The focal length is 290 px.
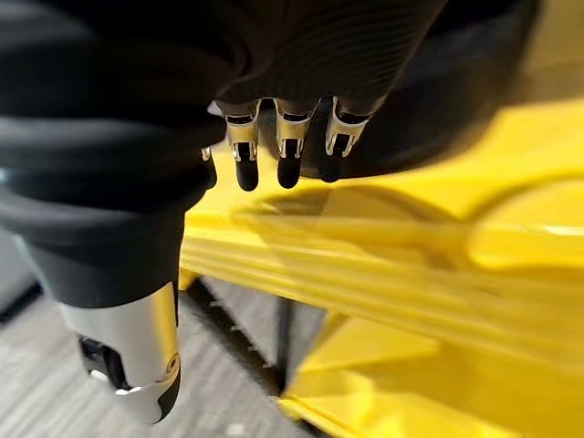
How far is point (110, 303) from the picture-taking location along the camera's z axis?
0.069 metres

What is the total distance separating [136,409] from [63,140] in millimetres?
83

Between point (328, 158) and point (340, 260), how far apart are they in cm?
5.7

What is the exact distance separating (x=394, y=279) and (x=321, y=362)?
1.398ft

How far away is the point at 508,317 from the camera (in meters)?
0.119

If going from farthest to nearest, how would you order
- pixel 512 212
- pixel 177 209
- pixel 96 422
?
pixel 96 422
pixel 512 212
pixel 177 209

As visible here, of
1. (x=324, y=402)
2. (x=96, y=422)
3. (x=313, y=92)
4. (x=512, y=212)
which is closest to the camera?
(x=313, y=92)

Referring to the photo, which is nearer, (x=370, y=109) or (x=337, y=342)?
(x=370, y=109)

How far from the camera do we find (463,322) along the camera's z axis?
131mm

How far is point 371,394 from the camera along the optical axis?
44.5cm

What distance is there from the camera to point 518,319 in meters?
0.117

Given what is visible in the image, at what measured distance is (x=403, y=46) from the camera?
0.074m

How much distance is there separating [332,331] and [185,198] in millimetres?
547

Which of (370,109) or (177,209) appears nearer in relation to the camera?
(177,209)

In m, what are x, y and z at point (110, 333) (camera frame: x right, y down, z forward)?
(-0.043, 0.026, 0.074)

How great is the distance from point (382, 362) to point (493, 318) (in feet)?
1.329

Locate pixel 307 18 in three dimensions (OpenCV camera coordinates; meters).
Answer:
(0.006, -0.046, 0.061)

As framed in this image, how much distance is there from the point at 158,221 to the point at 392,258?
0.119 meters

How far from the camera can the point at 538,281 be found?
0.361 feet

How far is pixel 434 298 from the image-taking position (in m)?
0.136

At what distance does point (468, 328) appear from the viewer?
0.131 metres

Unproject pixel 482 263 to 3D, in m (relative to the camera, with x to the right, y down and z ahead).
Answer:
(0.087, 0.013, 0.123)
